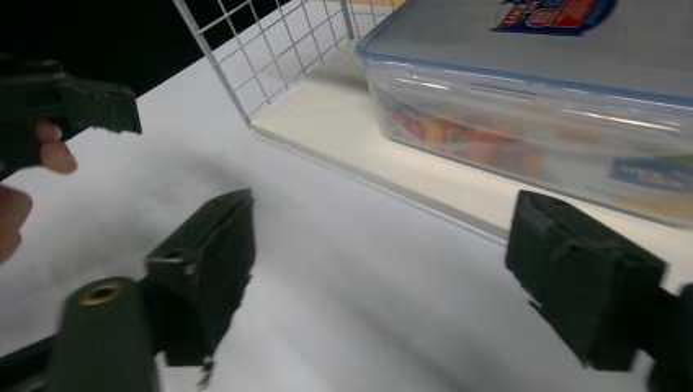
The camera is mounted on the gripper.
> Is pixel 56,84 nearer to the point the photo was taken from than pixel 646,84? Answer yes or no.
No
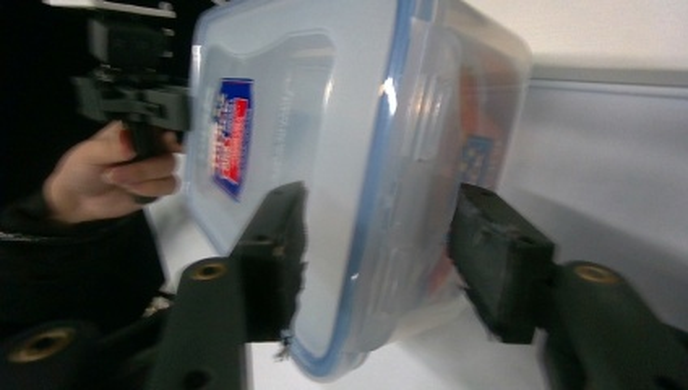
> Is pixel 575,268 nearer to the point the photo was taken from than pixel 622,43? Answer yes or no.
Yes
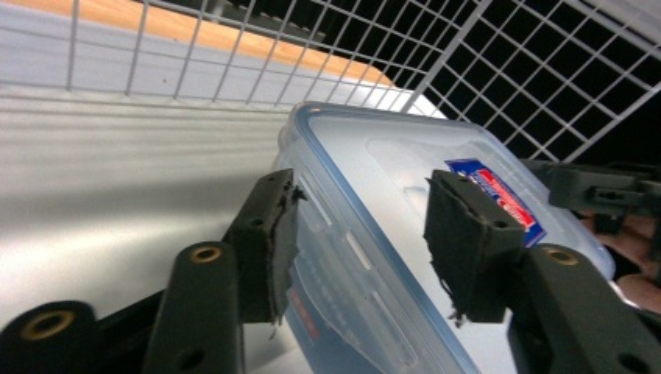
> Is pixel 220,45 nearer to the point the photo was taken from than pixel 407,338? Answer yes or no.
No
